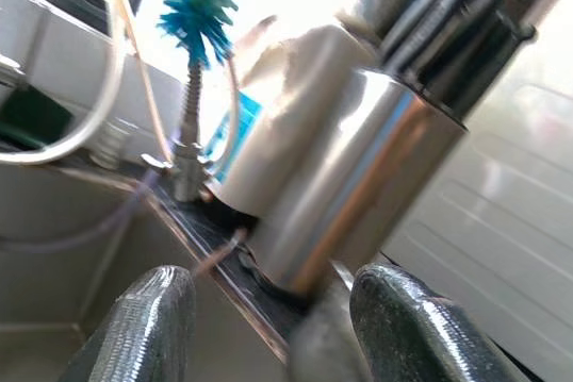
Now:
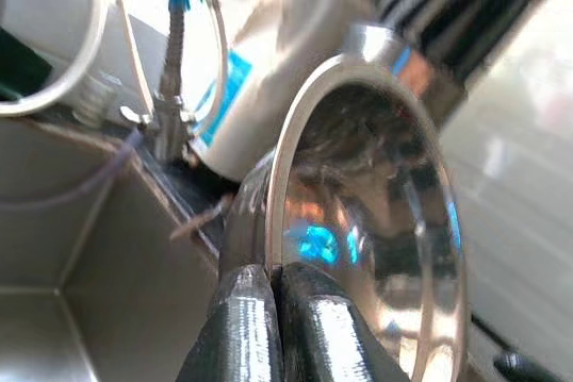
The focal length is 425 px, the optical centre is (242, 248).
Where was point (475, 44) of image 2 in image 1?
[471, 83]
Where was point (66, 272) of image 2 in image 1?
[85, 308]
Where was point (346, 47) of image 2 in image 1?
[350, 89]
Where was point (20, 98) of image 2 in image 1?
[44, 146]
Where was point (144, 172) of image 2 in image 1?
[161, 210]
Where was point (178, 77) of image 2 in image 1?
[196, 124]
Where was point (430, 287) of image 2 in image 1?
hidden
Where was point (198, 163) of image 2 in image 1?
[212, 199]
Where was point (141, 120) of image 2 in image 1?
[163, 166]
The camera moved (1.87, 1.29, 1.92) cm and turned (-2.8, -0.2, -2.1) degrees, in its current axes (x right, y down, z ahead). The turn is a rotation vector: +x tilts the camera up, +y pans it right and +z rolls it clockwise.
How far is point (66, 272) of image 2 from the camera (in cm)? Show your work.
Match in image 1: (85, 308)
Lens distortion: small
Without the rotation = (85, 308) rotated by (2.8, 0.2, 2.1) degrees = (86, 281)
Parallax in x = 86 - 66 = 20 px
Pixels from centre = 86 - 242 = -156 px
Depth = (focal length * move right - pixels from centre * move ahead) / parallax = (425 * 1.87 - (-156) * 1.92) / 20 = (794.75 - (-299.52)) / 20 = 1094.27 / 20 = 54.7 cm
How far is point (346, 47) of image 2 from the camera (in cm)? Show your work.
Match in image 1: (350, 89)
Lens distortion: small
Without the rotation = (350, 89) rotated by (2.8, 0.2, 2.1) degrees = (360, 69)
Parallax in y = 69 - 47 = 22 px
Pixels from centre = 69 - 248 = -179 px
Depth = (focal length * move down - pixels from centre * move ahead) / parallax = (425 * 1.29 - (-179) * 1.92) / 22 = (548.25 - (-343.68)) / 22 = 891.93 / 22 = 40.5 cm
